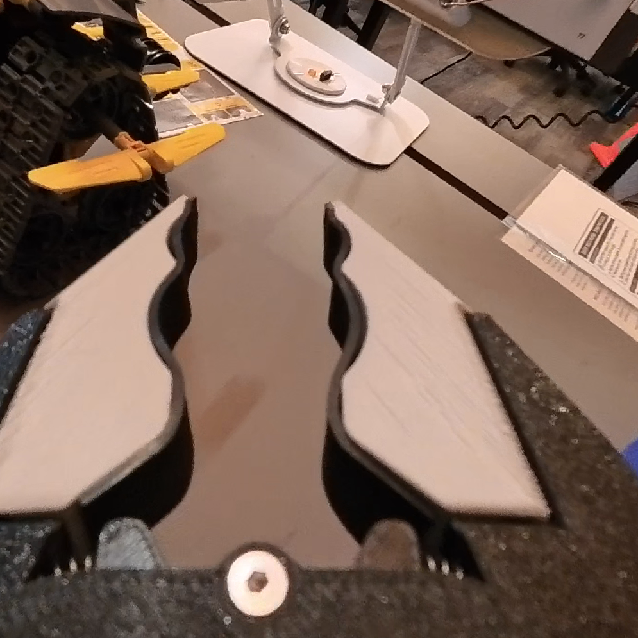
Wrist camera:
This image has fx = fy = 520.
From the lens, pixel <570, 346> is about 0.38 m away.
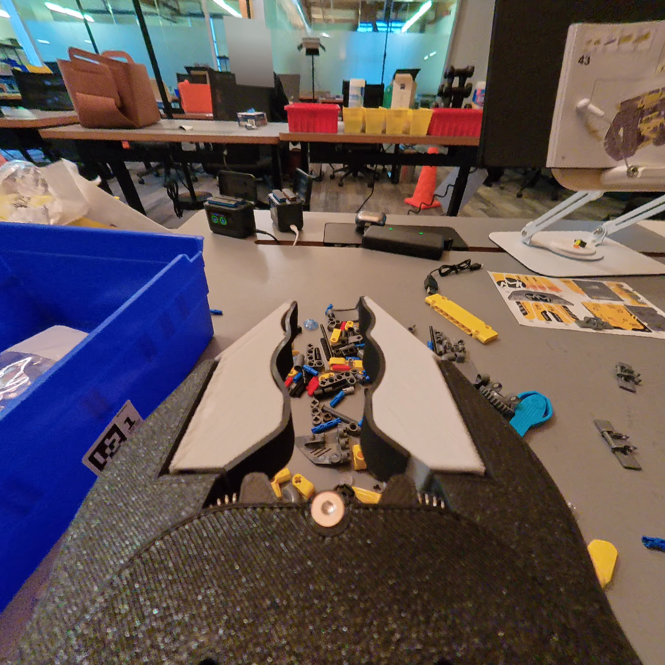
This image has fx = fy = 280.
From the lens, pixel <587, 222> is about 0.60 m away.
